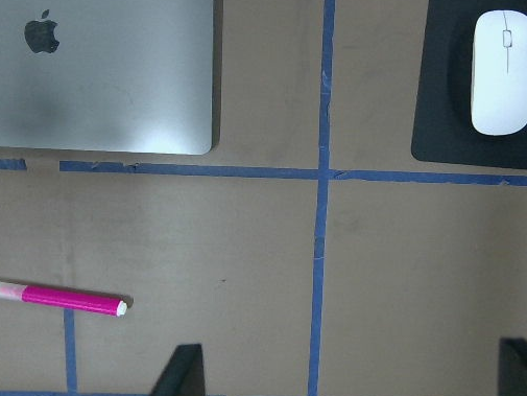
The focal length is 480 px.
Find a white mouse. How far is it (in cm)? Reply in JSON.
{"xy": [505, 40], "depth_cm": 42.9}
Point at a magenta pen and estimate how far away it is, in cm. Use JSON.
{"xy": [57, 297], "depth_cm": 46.7}
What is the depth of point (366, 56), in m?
0.45
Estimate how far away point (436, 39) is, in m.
0.45
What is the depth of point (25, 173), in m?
0.46
